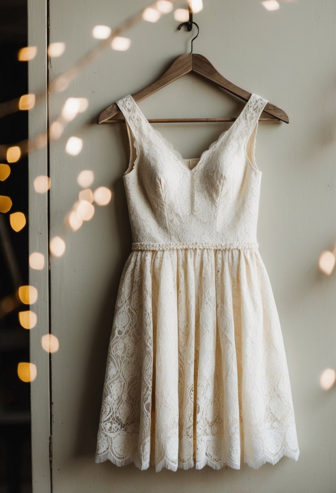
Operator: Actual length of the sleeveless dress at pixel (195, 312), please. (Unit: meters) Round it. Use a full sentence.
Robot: At its longest, the sleeveless dress at pixel (195, 312) measures roughly 0.85 meters.
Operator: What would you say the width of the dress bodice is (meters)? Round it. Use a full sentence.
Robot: The dress bodice is roughly 0.31 meters across.
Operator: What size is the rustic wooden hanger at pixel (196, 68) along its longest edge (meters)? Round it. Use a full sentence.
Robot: Taking its longest dimension, the rustic wooden hanger at pixel (196, 68) measures about 0.43 meters.
